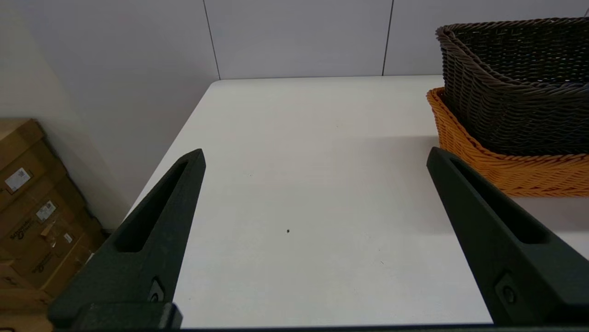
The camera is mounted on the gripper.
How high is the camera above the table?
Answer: 29 cm
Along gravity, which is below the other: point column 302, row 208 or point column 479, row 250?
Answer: Point column 302, row 208
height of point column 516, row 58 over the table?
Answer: 13 cm
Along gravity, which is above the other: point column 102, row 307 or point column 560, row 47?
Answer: Point column 102, row 307
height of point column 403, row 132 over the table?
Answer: 0 cm
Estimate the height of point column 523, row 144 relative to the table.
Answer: 10 cm
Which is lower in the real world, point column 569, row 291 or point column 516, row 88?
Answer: Point column 516, row 88
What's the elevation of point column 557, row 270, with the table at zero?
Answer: 23 cm
